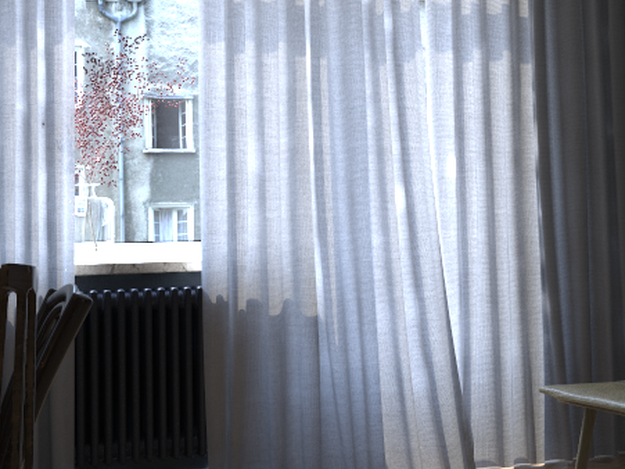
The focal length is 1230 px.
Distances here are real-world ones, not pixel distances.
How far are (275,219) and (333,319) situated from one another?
0.42 metres

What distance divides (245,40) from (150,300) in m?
0.99

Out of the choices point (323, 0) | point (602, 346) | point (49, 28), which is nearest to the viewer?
point (49, 28)

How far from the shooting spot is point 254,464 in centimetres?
451

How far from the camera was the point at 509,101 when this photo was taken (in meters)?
4.84

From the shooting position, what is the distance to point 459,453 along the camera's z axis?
465cm

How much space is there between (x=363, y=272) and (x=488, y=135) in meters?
0.75

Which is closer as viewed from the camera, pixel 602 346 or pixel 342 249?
pixel 342 249

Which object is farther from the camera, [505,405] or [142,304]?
[505,405]

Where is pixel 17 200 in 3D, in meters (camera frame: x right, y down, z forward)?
(-0.98, -0.12, 4.28)

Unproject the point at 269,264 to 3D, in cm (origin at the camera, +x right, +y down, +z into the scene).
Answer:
(-15, 11, 449)

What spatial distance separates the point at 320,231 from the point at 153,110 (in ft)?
2.76

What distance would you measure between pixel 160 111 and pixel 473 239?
131 cm

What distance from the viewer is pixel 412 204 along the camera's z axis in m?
4.63

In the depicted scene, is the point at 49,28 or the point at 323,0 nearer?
the point at 49,28

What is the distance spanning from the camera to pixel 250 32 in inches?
179

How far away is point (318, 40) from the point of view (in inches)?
179

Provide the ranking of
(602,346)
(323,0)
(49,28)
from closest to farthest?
(49,28), (323,0), (602,346)

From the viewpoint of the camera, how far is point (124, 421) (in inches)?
173

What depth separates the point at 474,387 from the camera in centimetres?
472

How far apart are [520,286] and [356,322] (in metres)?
0.70

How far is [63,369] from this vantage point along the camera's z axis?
429 cm

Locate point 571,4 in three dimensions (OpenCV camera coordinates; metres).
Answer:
(1.05, -0.93, 4.88)
